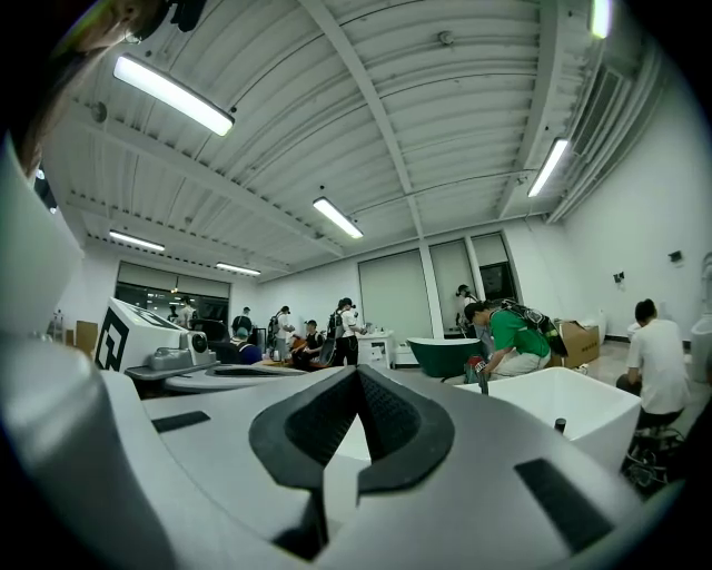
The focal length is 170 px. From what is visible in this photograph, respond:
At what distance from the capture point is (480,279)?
302.2 cm

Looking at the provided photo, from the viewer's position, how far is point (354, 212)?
257.0 cm

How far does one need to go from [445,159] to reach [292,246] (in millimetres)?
3547

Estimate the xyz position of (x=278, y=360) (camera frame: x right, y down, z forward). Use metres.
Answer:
(-1.506, 1.455, 2.873)

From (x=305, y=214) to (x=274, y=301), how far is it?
3881mm

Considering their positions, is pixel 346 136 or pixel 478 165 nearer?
pixel 346 136

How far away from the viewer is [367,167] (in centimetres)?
191.7

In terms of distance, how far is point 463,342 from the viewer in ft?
8.373

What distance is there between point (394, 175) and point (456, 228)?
1985 mm

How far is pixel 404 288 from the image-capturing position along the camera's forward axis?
3814mm

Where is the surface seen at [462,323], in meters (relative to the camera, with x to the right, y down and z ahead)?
(2.181, 0.823, 3.124)

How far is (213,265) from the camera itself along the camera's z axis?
434.0 centimetres

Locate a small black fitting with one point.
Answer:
(559, 424)

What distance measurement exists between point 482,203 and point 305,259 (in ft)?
15.084

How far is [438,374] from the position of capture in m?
2.564

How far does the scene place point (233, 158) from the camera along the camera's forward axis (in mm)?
1418

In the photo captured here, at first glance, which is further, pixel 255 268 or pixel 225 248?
pixel 255 268

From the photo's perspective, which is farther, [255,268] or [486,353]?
[255,268]
